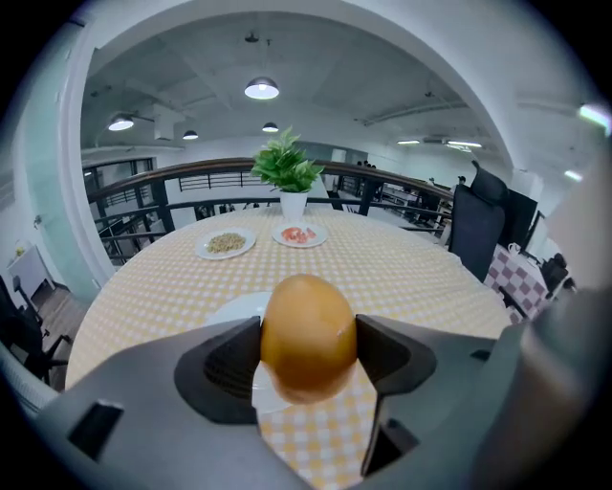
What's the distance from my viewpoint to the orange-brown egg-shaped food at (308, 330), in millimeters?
About 69 mm.

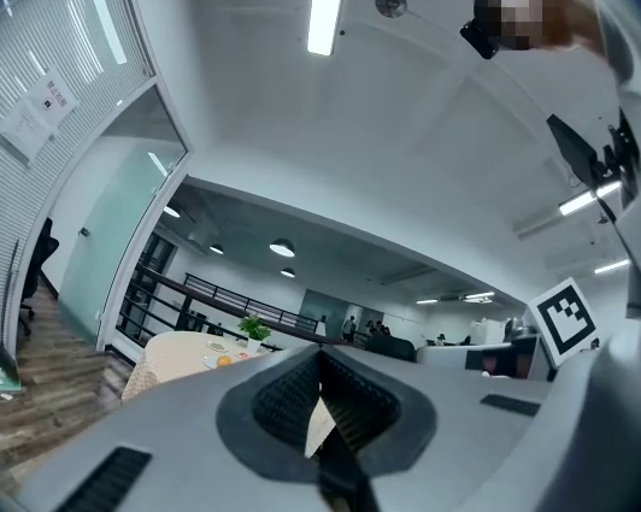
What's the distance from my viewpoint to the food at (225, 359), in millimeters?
About 760 mm.

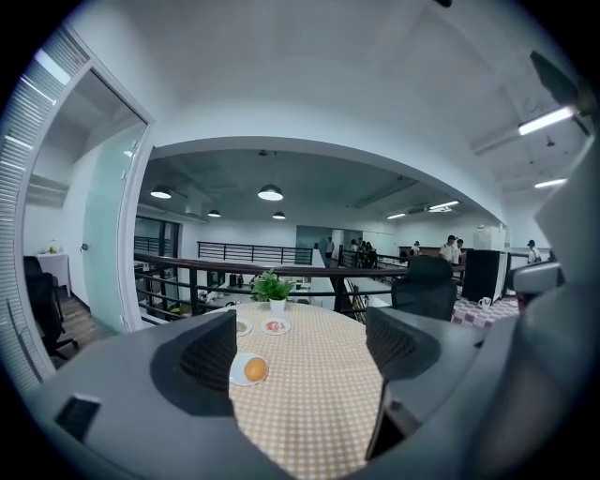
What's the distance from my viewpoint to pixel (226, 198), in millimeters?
About 6160 mm.

